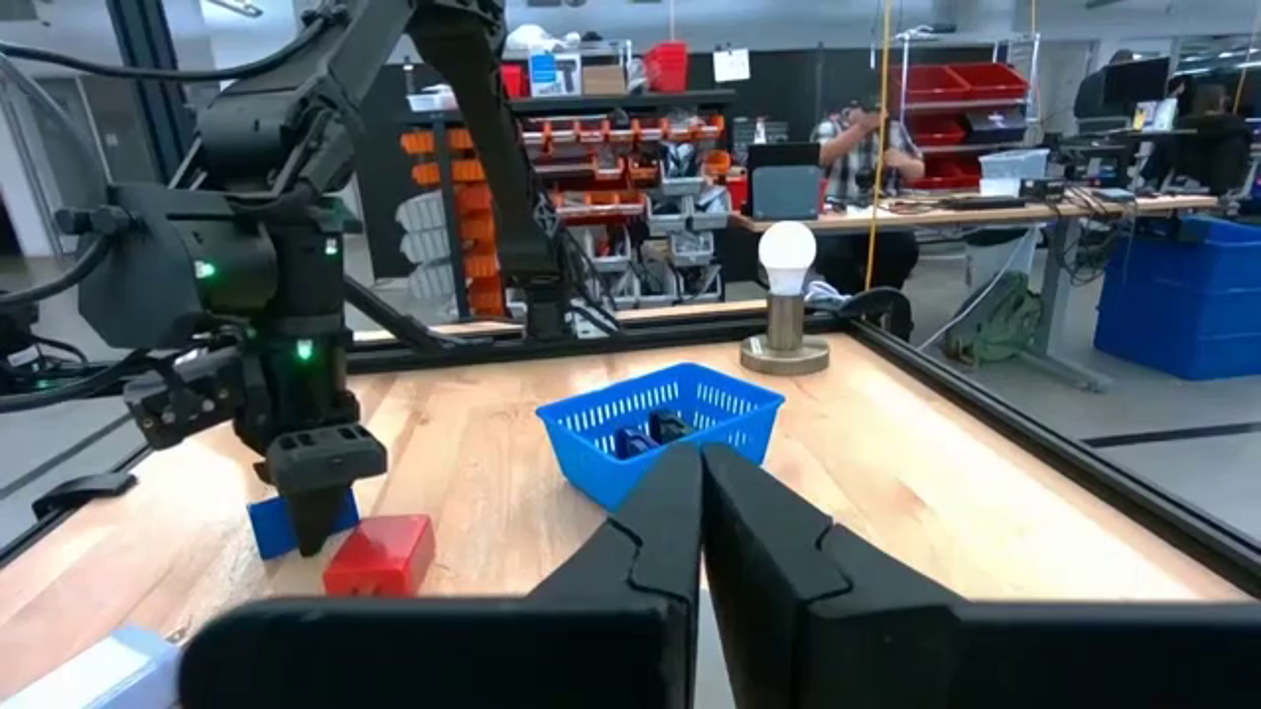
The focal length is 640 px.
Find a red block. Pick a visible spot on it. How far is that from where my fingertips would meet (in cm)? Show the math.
Where the fingertips would meet: at (695, 466), depth ≈ 10.9 cm
Red block: at (383, 560), depth ≈ 35.1 cm
Ahead = object depth − fingertip depth = 35.1 − 10.9 = 24.2 cm
Right of the fingertips ≈ -14.9 cm
Down from the fingertips ≈ 9.3 cm
Total distance = √(ahead² + right² + down²) = √(24.2² + (-14.9)² + 9.3²) = 29.9 cm
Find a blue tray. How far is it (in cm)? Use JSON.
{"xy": [724, 396], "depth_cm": 51.3}
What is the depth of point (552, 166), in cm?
211.2
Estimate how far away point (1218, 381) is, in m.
2.40
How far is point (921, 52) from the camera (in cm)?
382.7
